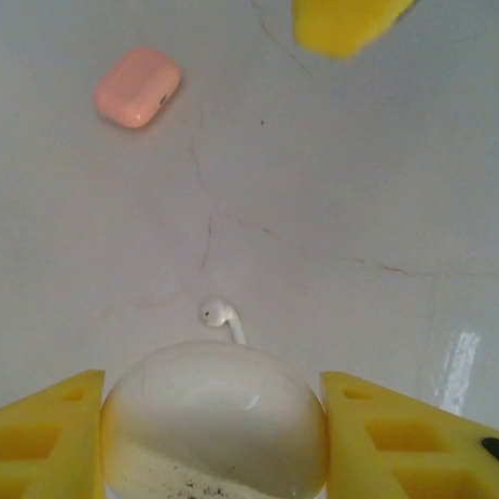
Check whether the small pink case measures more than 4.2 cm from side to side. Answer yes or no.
Yes
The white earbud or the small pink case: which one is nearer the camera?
It looks like the white earbud is nearer.
